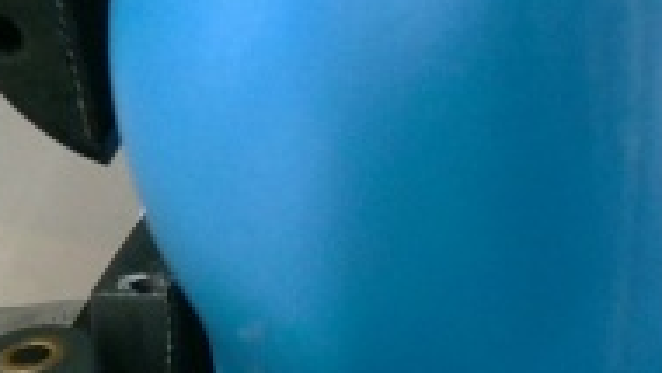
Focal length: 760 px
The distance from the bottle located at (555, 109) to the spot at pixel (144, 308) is 5.1 centimeters.
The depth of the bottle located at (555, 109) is 4.7 centimeters.
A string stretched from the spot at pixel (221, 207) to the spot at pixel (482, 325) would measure 2.0 centimeters.
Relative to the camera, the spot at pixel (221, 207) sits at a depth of 5.3 centimeters.
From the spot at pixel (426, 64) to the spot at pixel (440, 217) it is 1.0 centimeters.
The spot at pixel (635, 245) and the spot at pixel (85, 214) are 117.3 centimeters apart.
